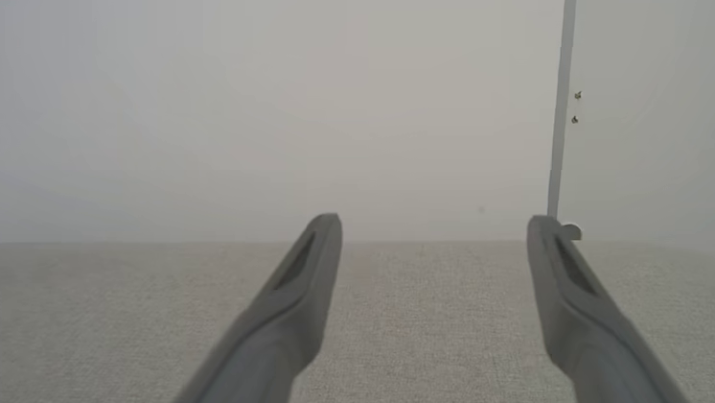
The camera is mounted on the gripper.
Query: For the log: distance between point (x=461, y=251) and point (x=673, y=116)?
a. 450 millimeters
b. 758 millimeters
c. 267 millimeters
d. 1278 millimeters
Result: a. 450 millimeters
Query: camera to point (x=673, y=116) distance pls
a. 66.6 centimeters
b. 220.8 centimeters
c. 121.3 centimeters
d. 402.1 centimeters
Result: a. 66.6 centimeters
